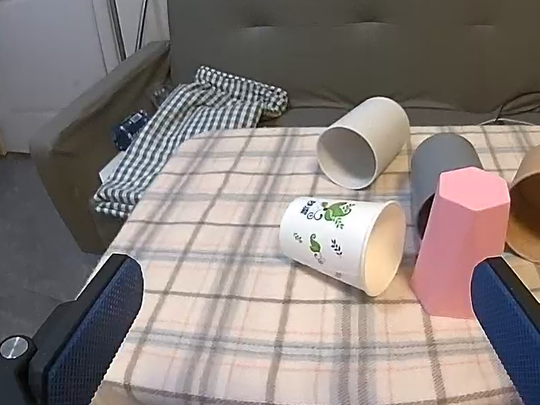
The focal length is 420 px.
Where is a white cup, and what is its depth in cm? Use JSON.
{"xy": [353, 243], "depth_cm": 27.8}
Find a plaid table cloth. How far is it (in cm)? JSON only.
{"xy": [247, 350], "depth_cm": 26.3}
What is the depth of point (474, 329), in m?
0.26
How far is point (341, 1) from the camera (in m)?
1.05
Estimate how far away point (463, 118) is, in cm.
102.2
